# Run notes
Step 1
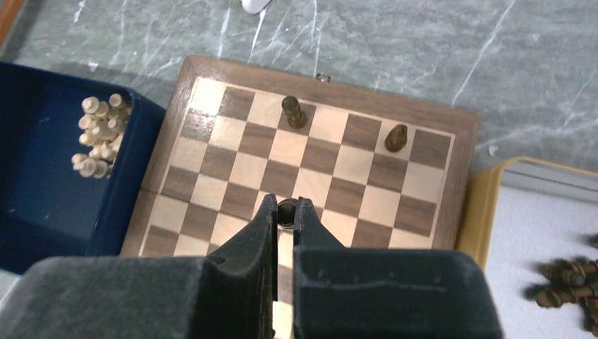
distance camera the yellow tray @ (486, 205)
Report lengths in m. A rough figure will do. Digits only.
0.23
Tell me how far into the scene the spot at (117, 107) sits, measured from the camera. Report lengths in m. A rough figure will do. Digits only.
0.31
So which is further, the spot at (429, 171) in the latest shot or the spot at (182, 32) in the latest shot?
spot at (182, 32) in the latest shot
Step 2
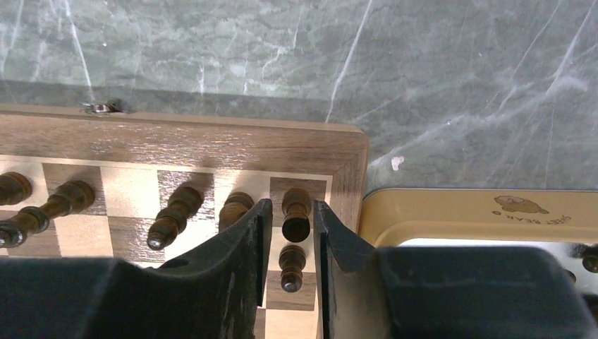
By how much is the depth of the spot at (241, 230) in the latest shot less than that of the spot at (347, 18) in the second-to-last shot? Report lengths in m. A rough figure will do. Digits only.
0.22
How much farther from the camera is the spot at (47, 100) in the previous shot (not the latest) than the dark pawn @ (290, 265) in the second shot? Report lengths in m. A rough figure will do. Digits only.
0.18
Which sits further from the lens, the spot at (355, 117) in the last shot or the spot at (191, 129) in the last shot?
spot at (355, 117) in the last shot
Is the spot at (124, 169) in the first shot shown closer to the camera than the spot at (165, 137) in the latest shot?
No.
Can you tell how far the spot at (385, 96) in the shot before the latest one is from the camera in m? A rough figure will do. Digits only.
0.28
